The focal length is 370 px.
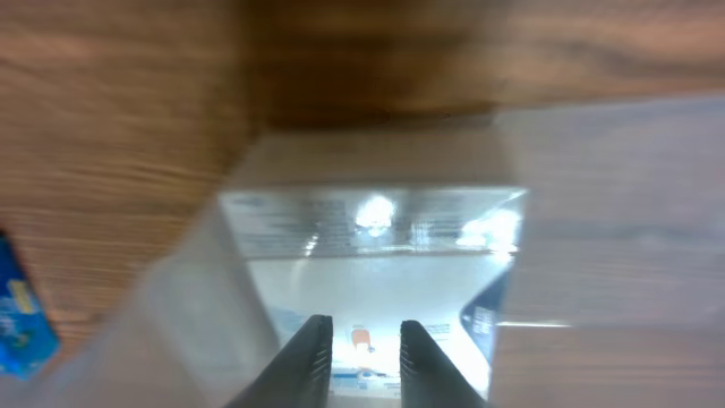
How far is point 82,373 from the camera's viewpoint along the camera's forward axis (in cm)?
28.0

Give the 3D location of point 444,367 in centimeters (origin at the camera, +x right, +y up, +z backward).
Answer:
(1.5, -2.9, -6.7)

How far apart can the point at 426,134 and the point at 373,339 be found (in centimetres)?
6.9

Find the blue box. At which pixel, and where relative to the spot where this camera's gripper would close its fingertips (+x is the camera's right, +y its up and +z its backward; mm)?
(20, 312), offset (-192, -27, -110)

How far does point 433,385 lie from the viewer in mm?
62

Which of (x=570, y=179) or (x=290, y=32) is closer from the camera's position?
(x=290, y=32)

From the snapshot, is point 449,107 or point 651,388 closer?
point 449,107

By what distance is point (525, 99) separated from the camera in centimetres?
11.5

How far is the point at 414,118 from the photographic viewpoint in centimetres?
12.4

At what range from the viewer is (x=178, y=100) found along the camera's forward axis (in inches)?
5.08

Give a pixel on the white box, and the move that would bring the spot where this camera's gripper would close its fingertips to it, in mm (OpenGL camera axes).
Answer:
(374,245), offset (4, 23, 0)

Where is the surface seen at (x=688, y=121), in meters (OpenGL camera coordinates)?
(0.102, 0.026, -0.114)

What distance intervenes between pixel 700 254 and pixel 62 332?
0.356 meters

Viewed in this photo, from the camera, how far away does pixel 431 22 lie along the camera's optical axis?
0.105 metres

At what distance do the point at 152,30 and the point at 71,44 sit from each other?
0.101 ft

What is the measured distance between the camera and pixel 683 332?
0.176 metres

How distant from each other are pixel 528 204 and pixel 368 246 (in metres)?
0.076

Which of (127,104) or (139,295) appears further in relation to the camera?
(139,295)

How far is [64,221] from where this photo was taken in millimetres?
175

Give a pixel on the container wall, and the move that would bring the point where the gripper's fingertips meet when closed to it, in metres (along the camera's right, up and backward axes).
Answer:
[589, 227], offset (0.089, 0.025, -0.048)
